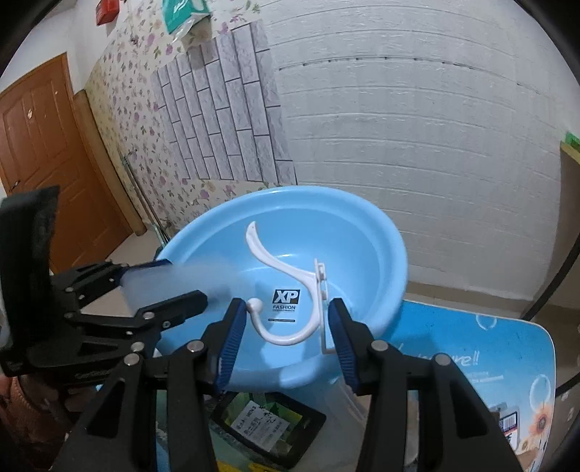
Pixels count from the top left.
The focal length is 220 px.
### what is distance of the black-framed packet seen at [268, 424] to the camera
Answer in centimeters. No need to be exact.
13 cm

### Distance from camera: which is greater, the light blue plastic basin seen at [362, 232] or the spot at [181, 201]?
the spot at [181, 201]

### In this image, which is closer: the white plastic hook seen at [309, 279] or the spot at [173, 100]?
the white plastic hook seen at [309, 279]

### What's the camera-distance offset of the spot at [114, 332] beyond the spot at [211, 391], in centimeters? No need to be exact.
3 cm

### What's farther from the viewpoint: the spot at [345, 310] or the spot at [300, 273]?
the spot at [300, 273]

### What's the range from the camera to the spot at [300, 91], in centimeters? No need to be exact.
51 cm

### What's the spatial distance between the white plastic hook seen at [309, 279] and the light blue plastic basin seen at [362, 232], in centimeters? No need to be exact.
13 cm

